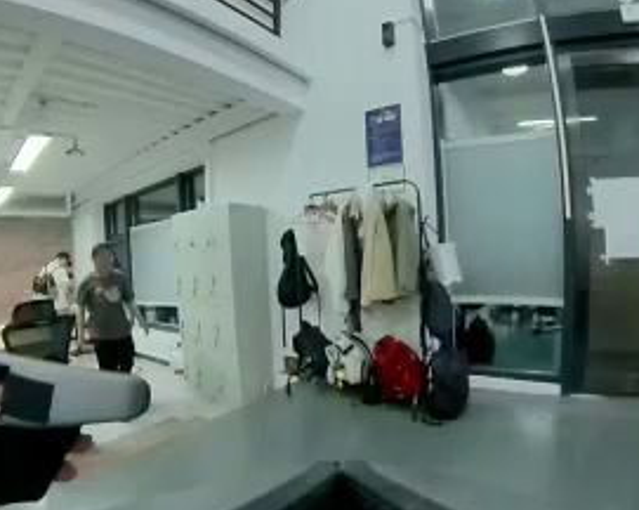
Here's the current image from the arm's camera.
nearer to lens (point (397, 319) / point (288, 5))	point (397, 319)
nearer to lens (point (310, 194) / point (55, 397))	point (55, 397)
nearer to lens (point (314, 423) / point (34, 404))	point (34, 404)
